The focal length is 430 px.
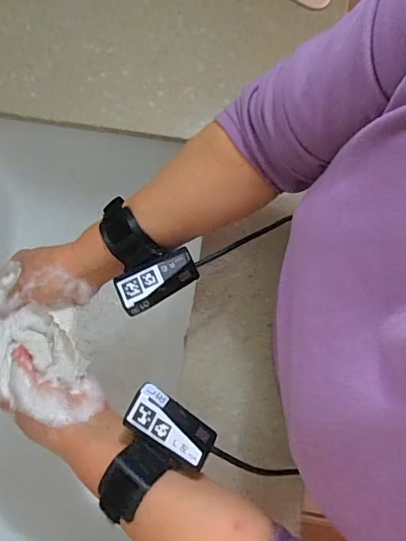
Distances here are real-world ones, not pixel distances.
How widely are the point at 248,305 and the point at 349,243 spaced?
0.775 feet

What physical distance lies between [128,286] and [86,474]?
0.495 feet

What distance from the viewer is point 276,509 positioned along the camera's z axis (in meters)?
0.431

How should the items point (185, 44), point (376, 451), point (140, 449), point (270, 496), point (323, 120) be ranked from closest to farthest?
point (376, 451), point (323, 120), point (140, 449), point (270, 496), point (185, 44)

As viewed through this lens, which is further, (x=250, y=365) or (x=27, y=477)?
(x=27, y=477)

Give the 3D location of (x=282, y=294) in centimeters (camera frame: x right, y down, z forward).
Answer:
(5.7, 1.6, 31.7)

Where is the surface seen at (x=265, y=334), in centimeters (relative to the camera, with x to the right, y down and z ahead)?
(6.4, 6.5, 46.2)

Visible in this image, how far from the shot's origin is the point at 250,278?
465 millimetres

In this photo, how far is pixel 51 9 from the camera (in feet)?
1.681

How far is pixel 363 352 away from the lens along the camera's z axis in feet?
0.717

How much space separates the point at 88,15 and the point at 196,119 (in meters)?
0.194

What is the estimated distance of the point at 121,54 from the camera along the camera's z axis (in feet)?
1.647

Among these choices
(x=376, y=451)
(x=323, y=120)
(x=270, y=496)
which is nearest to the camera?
(x=376, y=451)

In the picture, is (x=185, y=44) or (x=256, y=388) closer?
(x=256, y=388)

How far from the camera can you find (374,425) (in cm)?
20.4

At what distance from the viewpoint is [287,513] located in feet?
1.404

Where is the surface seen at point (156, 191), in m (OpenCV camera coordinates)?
(-0.039, -0.067, 0.358)

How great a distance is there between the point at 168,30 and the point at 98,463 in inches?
18.46

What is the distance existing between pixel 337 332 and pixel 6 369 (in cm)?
29.1

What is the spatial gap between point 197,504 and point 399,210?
24.9 centimetres

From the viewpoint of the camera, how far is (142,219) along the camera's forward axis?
0.369 metres

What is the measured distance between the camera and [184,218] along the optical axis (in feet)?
1.198

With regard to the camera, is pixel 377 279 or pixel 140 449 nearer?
pixel 377 279
